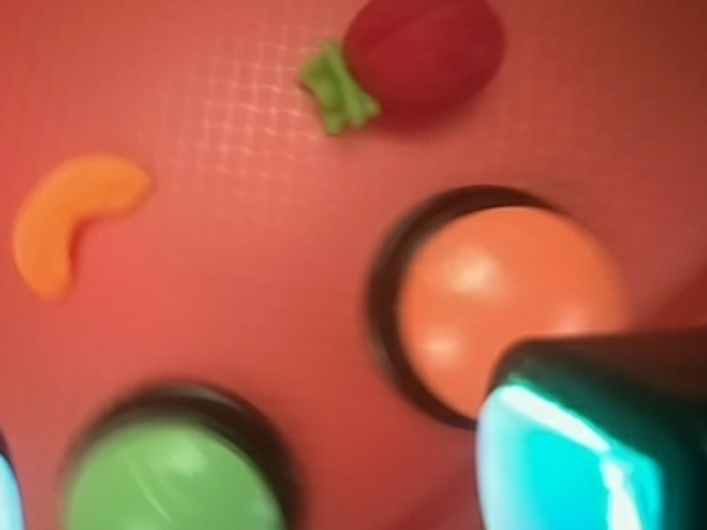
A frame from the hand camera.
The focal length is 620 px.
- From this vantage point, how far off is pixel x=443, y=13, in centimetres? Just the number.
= 19.6
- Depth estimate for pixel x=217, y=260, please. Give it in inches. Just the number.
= 9.0
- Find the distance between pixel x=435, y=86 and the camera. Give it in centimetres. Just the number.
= 20.2
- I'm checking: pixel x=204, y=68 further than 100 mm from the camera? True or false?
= true
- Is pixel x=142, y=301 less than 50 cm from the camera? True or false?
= true
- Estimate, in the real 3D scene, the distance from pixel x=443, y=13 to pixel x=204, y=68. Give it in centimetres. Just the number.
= 9.2
